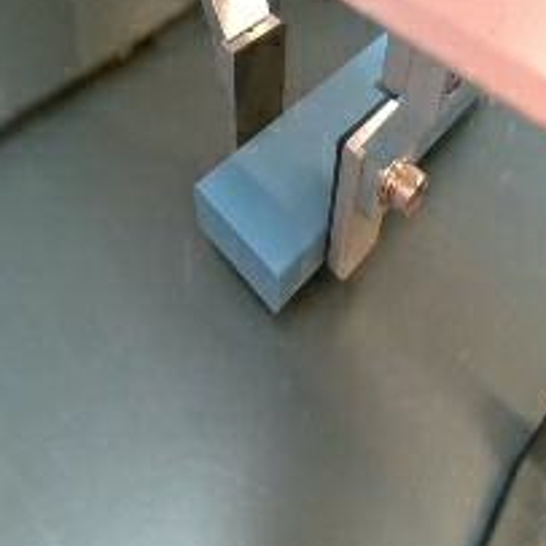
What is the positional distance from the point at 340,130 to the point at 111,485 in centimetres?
11.2

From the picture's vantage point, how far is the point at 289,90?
202 millimetres

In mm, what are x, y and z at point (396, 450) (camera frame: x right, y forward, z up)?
(37, 125, -40)

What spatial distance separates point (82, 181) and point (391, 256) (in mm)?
125

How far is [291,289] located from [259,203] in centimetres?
2.2

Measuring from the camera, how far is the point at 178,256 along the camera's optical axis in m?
0.155

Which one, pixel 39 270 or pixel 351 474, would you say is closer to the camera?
pixel 351 474

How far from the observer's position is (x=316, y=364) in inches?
5.40

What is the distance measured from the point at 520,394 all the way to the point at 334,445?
0.204 feet

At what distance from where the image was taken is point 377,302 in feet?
0.487

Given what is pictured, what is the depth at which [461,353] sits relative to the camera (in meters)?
0.140

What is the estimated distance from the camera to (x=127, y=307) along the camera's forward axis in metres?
0.145

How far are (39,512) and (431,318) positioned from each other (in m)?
0.130

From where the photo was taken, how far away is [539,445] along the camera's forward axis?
0.116 metres

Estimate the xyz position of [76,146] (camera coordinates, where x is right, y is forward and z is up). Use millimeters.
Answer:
(-84, 181, 41)

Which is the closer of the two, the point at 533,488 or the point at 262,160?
the point at 533,488

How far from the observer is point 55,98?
0.190 m

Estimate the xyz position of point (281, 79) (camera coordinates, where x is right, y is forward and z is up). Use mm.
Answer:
(3, 143, 49)

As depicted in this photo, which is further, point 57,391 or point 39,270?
point 39,270

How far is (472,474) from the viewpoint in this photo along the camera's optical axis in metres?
0.122

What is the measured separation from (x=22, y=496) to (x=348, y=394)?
97 millimetres
